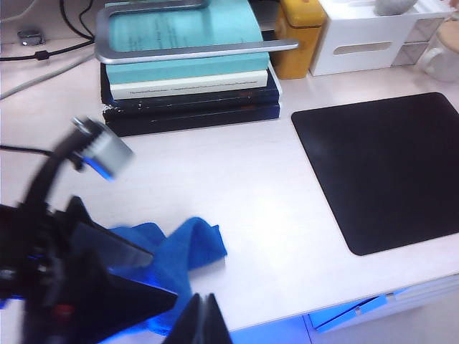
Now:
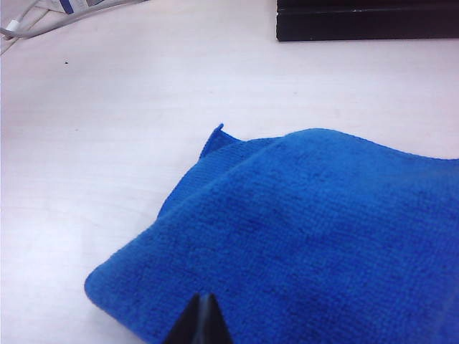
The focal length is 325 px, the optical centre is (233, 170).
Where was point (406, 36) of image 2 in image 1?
[185, 128]
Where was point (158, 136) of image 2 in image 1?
hidden
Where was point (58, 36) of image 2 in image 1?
out of view
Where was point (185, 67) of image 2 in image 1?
hidden
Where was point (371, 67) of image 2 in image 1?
[166, 154]
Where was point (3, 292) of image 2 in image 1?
out of view
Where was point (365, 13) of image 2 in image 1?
[158, 121]
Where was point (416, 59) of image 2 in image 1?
[190, 145]
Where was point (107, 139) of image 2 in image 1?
hidden
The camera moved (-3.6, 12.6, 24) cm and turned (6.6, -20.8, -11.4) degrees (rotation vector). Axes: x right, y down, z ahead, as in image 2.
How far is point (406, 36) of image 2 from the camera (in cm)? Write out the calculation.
Match in image 1: (185, 128)
Lens distortion: small
Corrected for the turn = (185, 128) rotated by (-6.6, 20.8, 11.4) degrees = (309, 169)
Disparity in y = 169 - 36 = 133 px
Pixels from centre = 169 - 170 = -1 px
Depth = (focal length * move down - pixels from centre * move ahead) / disparity = (325 * 12.6 - (-1) * 24) / 133 = (4095 - (-24)) / 133 = 4119 / 133 = 31.0 cm
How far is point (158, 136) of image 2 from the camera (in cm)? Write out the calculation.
Match in image 1: hidden, so can't triangulate
Depth by eye ~ 26.4 cm
